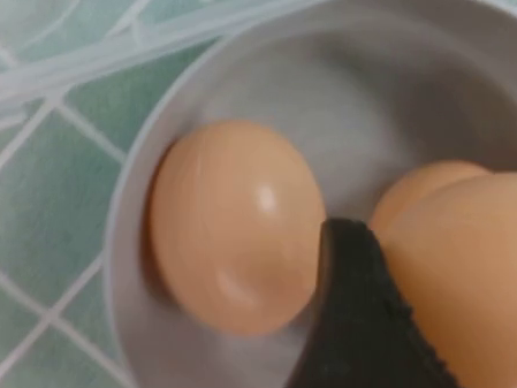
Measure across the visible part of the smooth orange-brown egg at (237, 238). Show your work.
Physical size ≈ 5.1 cm
Opposite edges: (237, 121), (237, 334)
Apparent size = 334 − 121 = 213 px
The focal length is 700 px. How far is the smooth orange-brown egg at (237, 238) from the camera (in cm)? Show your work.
Depth = focal length × physical size / apparent size = 700 × 5.1 / 213 = 16.8 cm
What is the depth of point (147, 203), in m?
0.17
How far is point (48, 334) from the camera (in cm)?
19.7
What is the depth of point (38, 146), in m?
0.19
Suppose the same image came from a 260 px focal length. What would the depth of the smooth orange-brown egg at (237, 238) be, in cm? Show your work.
Depth = focal length × physical size / apparent size = 260 × 5.1 / 213 = 6.2 cm
